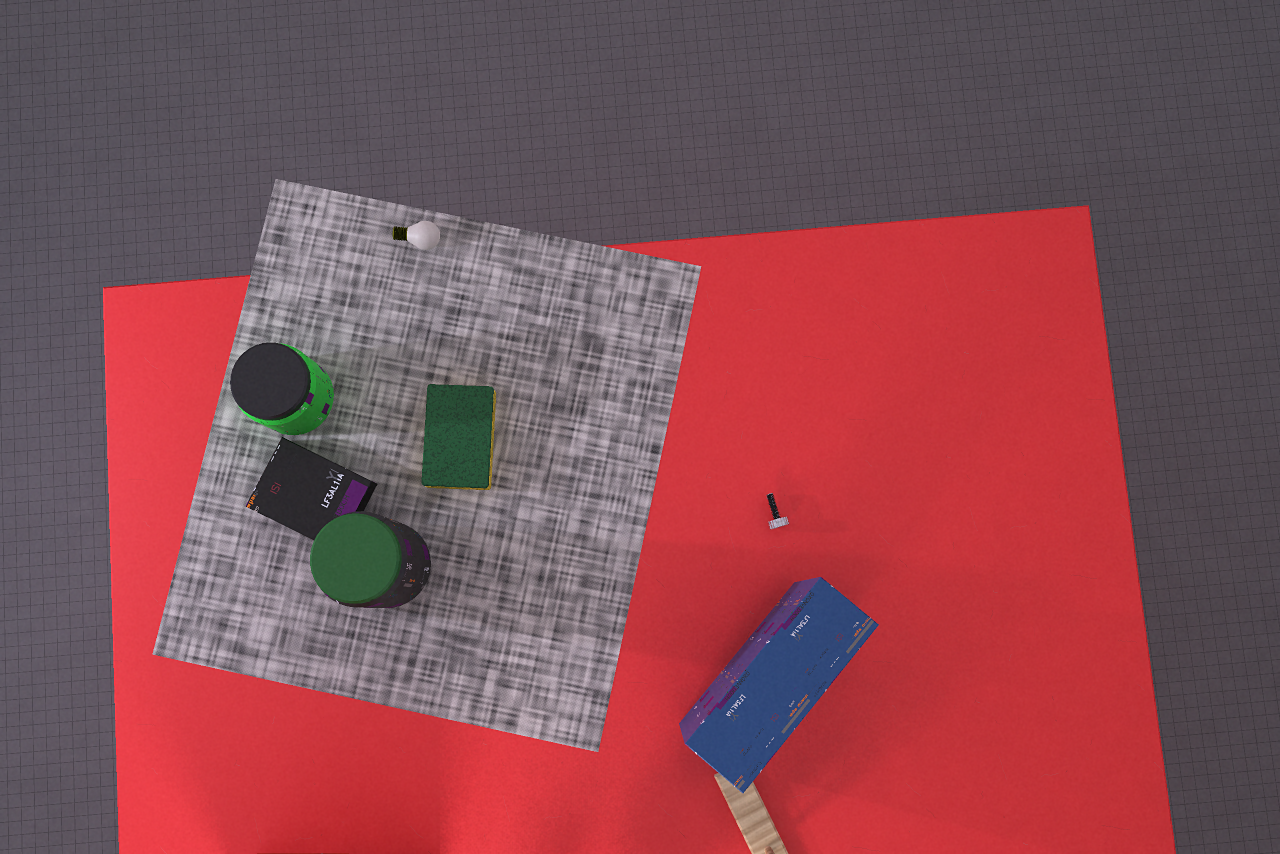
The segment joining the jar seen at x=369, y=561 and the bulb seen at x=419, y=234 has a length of 34 cm.
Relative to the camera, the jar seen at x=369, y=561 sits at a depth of 112 cm.
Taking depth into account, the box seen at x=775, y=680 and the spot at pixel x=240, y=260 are 139 cm apart.
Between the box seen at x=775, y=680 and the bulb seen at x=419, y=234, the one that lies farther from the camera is the bulb.
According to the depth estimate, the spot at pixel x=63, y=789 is 202 cm from the camera.
